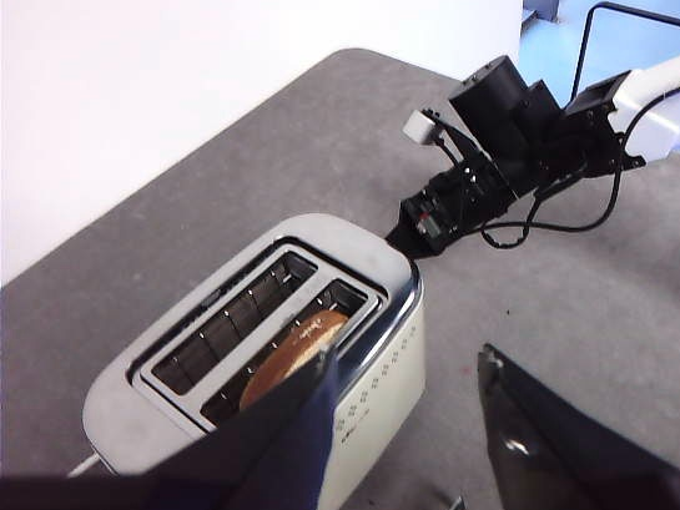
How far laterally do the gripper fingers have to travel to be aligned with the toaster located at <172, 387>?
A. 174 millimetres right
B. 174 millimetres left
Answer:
B.
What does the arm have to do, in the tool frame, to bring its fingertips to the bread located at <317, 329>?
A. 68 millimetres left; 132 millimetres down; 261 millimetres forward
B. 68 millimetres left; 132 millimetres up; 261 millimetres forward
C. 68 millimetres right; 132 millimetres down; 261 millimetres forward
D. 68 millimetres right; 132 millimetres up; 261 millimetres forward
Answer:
A.
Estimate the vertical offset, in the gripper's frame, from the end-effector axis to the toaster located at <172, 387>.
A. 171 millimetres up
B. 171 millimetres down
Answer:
B.
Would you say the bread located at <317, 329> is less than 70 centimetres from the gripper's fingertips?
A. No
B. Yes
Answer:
B.
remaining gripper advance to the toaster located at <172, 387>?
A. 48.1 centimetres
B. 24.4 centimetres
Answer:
B.
